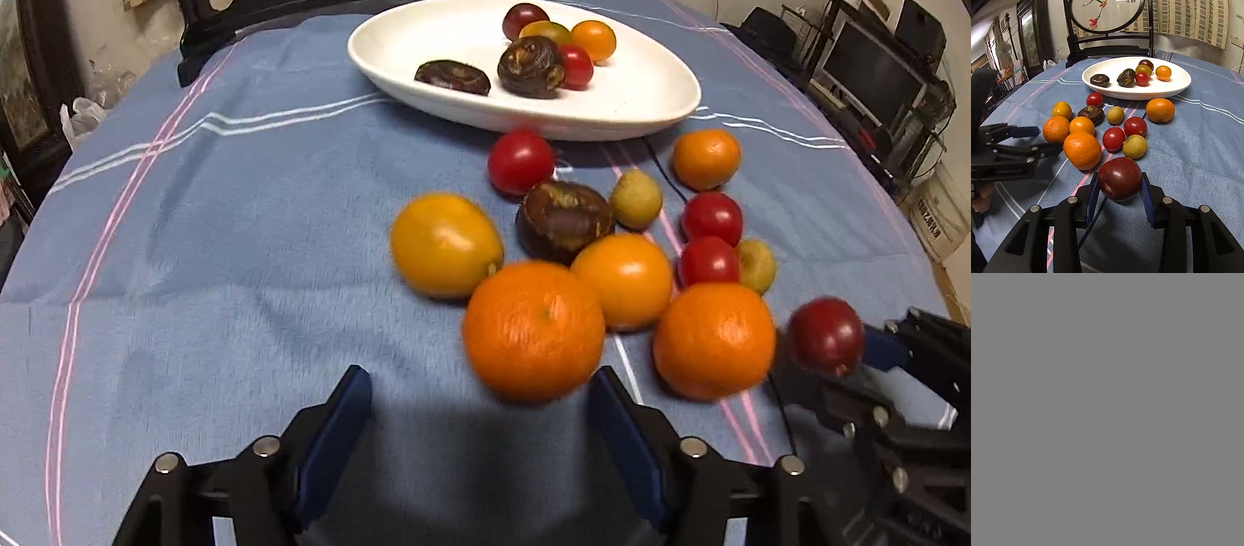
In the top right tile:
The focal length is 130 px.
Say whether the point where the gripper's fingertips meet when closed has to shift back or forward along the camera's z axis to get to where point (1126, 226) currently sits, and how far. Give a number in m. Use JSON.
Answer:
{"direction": "back", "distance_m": 0.026}

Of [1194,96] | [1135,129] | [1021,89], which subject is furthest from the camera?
[1021,89]

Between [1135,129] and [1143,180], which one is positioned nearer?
[1143,180]

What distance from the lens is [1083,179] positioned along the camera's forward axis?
0.469 feet

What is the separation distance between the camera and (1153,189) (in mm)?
87

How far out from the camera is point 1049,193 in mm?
134

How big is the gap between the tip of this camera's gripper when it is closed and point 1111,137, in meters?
0.05

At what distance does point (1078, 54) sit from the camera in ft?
1.63

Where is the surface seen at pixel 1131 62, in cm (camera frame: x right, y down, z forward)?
(7.0, -23.0, 35.0)

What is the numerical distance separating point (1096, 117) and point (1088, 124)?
0.099ft

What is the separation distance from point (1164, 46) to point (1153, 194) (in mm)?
1156

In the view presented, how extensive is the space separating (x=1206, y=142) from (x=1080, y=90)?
281 millimetres

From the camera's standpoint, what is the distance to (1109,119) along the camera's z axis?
0.627ft

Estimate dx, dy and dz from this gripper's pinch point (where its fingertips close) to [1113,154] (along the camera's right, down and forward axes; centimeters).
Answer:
(-0.6, -2.0, 3.5)

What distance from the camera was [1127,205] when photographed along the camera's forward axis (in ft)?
0.38

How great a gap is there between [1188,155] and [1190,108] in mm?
105

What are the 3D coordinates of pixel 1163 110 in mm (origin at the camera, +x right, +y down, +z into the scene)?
(75, -37, 162)

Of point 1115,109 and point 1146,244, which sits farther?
point 1115,109

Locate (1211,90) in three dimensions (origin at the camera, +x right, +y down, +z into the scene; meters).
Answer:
(0.264, -0.126, 0.237)

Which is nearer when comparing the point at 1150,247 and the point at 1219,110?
the point at 1150,247

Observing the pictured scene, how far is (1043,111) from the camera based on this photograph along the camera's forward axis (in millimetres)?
261

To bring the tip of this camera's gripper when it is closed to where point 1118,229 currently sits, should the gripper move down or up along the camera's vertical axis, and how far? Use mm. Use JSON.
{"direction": "down", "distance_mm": 45}

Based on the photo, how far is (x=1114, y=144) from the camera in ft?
0.50

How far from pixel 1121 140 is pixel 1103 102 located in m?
0.11

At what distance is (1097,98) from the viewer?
0.22m

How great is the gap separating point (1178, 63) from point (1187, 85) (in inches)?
11.59

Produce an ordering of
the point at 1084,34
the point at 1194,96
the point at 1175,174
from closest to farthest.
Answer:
the point at 1175,174
the point at 1194,96
the point at 1084,34
